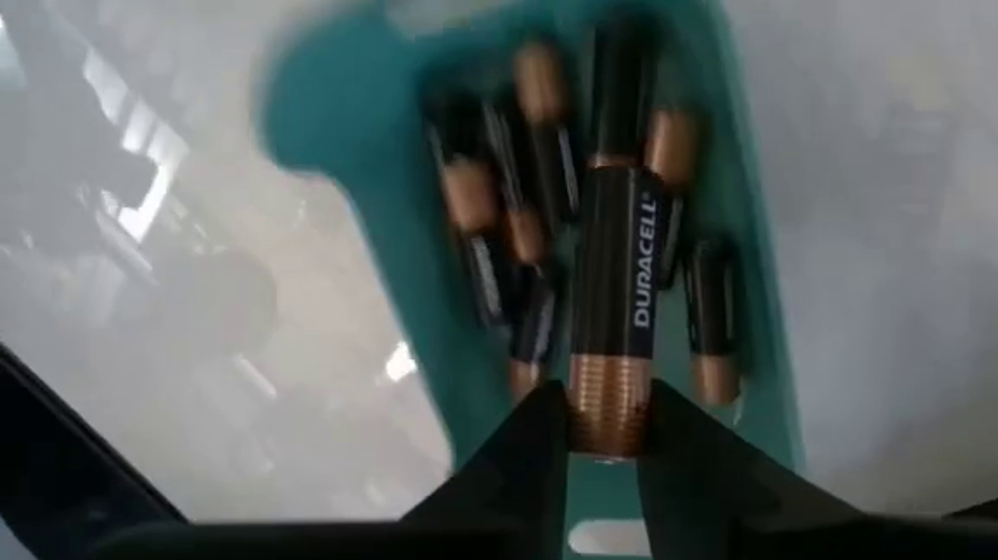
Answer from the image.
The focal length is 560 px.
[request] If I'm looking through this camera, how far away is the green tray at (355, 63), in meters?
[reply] Roughly 0.132 m
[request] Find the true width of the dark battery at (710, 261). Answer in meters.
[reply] Roughly 0.013 m
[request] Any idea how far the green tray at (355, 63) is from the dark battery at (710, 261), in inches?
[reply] Roughly 4.1 in
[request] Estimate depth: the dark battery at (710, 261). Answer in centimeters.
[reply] Roughly 15.6 cm
